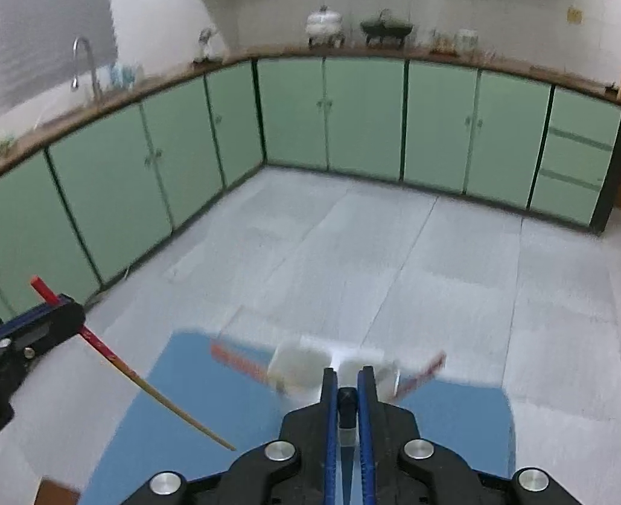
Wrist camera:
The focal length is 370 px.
Depth of pixel (404, 197) from the viewer, in meters? Leave out the unit. 1.99
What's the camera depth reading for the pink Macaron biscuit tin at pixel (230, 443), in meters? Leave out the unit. Not in view.
